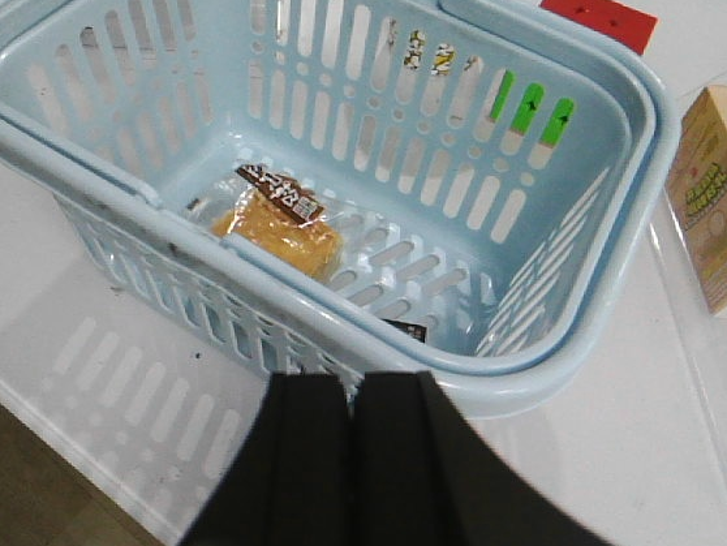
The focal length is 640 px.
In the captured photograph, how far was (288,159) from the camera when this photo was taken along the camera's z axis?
50.2 centimetres

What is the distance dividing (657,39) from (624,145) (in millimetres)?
410

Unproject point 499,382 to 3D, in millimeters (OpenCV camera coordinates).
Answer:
(47, 38, 228)

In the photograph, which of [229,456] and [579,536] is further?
[229,456]

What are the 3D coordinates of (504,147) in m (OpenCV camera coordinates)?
(0.088, -0.078, 0.400)

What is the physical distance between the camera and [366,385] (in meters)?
0.112

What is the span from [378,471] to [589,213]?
0.256 meters

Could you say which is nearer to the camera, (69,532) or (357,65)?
(357,65)

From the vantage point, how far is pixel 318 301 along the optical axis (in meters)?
0.238

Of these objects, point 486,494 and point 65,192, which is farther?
point 65,192

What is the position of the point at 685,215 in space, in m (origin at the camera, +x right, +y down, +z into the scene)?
(0.248, -0.045, 0.507)

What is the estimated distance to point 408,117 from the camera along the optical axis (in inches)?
16.53

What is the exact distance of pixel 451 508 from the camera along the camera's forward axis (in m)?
0.078

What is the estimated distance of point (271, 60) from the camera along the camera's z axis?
44.4 centimetres

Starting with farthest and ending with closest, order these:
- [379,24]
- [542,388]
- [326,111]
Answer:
[326,111] > [379,24] > [542,388]

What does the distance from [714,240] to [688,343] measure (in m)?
0.076

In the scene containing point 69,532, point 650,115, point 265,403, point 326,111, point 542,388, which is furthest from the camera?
point 69,532

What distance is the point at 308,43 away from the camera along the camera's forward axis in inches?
17.06

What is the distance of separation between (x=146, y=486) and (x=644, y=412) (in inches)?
12.51

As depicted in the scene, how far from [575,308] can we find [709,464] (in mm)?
247

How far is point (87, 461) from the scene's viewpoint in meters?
0.375

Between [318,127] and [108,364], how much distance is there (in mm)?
220

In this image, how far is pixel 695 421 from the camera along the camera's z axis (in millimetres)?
439
